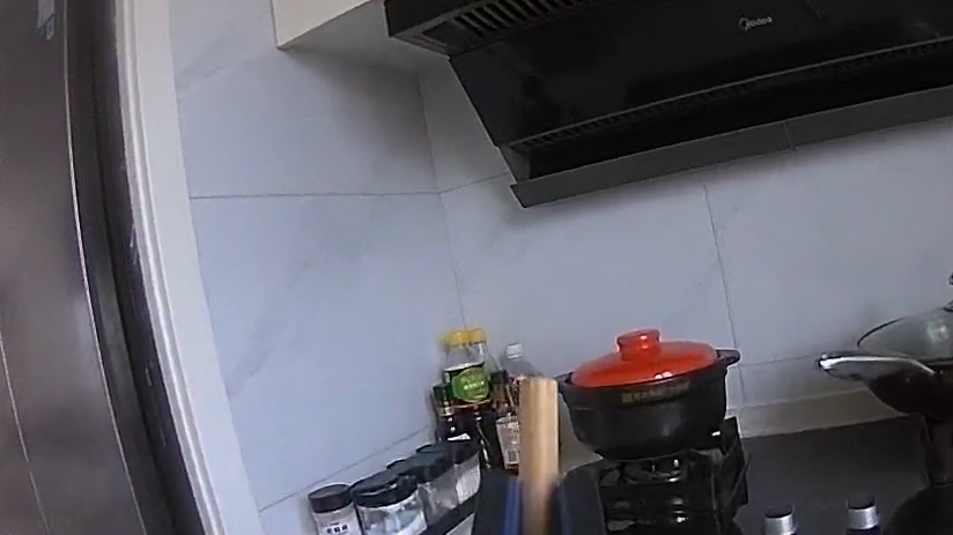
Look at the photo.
Question: In a 1x2 grid whose cells are indexed by decreasing x, which cell contains the red-lidded pot seen at (644, 391), column 0 or column 1?
[A] column 1 [B] column 0
Answer: [B]

Question: If this photo were mirrored left to right, would the part of the fridge seen at (12, 288) end up on the left half?
[A] no [B] yes
Answer: [A]

